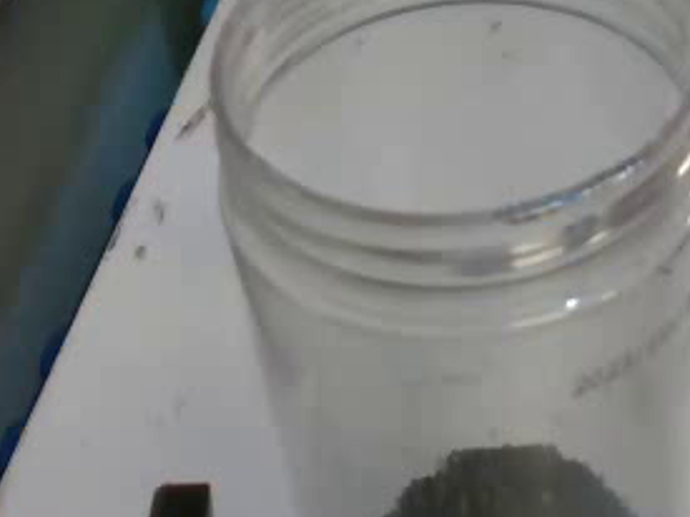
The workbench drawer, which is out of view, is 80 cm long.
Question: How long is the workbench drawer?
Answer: The workbench drawer is 80 cm long.

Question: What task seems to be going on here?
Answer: Possibly handling or filling a container

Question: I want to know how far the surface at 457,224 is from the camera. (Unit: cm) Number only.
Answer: 16.9

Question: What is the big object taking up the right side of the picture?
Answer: A clear, open jar

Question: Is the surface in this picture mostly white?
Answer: Yes, it's mostly white

